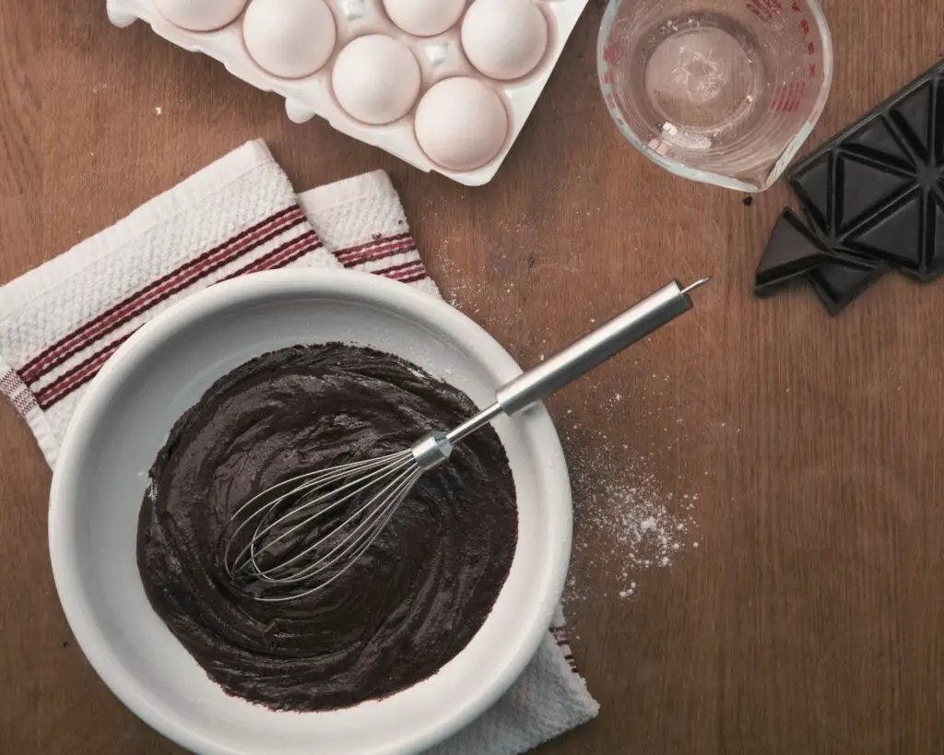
the metal whisk longest visible dimension - 0.261 meters
the chocolate triangle piece at (794, 254) longest visible dimension - 0.055 meters
the whisk handle at (595, 348) longest visible dimension - 0.104 meters
estimated depth of the whisk handle at (595, 348) - 0.611 meters
the chocolate triangle piece at (794, 254) depth value - 0.698 meters
the white egg at (461, 123) width across - 0.044 meters
the chocolate triangle piece at (794, 254) real width - 0.033 meters
